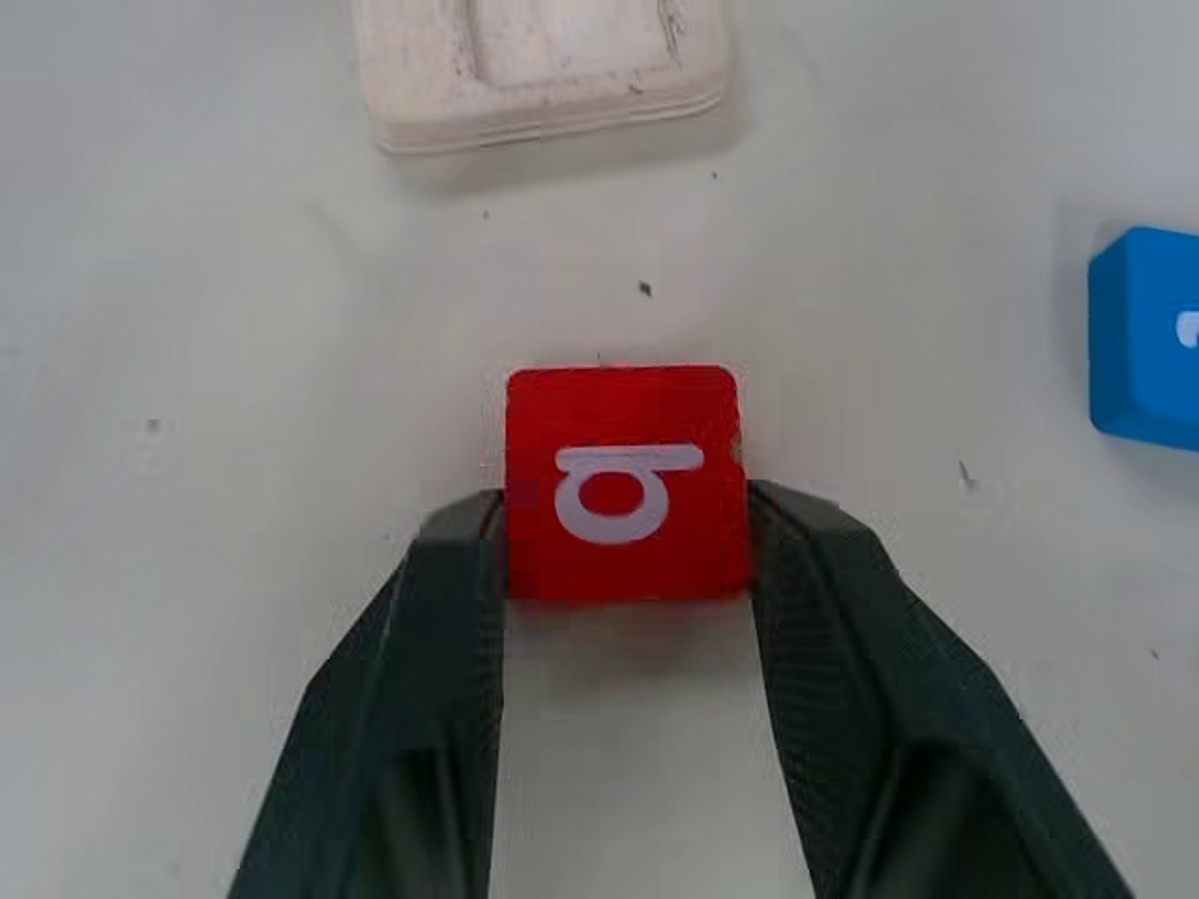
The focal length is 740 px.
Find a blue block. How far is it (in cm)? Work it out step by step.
Pixel: (1147, 276)
Edges: (1143, 229), (1143, 439)
Span in the image = 439 − 229 = 210 px
Physical span ≈ 3.1 cm
Depth = focal length × physical span ÷ span in the image = 740 × 3.1 ÷ 210 = 10.9 cm
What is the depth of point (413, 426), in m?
0.110
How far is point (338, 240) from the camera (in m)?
0.115
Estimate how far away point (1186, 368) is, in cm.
10.3
